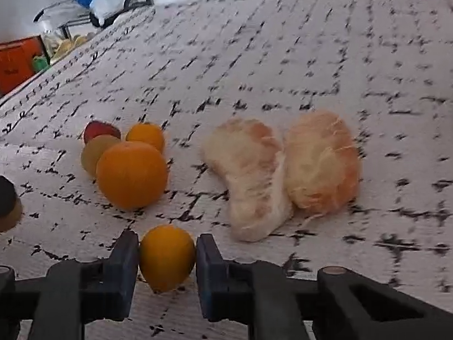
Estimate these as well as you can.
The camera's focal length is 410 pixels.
Q: Which half of the photo, left or right, would you crop off to keep the small orange fruit @ x=131, y=170?
A: right
Q: If you push the red fruit @ x=95, y=128 toward the centre of the photo, on which side of it are you, right or left?
A: left
Q: From the viewpoint of someone looking back toward the camera, is the small orange fruit @ x=131, y=170 on their left or right?
A: right
